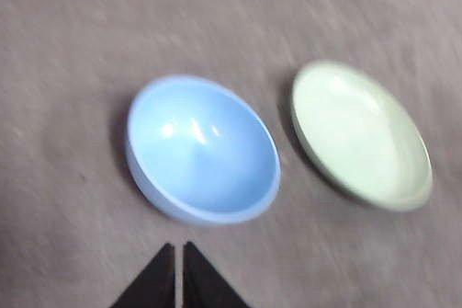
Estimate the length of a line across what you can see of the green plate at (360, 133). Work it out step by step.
Physical size ≈ 20.3 cm
Edges: (297, 74), (425, 202)
Size in the image = √((425 - 297)² + (202 - 74)²) = 181 px
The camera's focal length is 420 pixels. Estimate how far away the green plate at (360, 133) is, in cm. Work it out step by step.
Distance from the camera = focal length × physical size / size in the image = 420 × 20.3 / 181 = 47.1 cm
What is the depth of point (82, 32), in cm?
41.6
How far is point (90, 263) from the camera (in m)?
0.304
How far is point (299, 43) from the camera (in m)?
0.574
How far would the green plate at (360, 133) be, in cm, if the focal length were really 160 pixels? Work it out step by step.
Distance from the camera = focal length × physical size / size in the image = 160 × 20.3 / 181 = 17.9 cm
